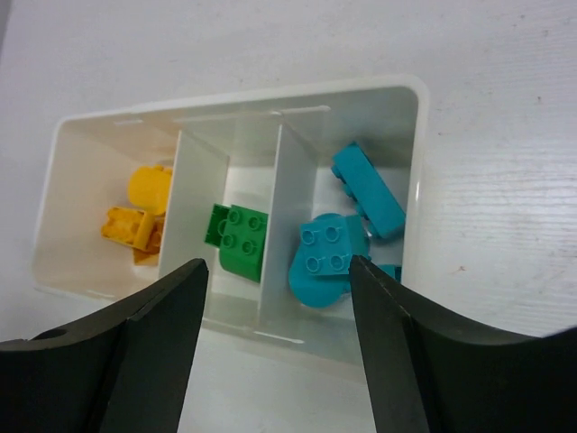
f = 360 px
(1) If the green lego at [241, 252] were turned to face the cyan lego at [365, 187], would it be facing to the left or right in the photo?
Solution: right
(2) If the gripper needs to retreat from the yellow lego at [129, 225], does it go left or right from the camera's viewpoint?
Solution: right
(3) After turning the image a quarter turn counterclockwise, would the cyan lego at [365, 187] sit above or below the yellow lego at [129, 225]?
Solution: above
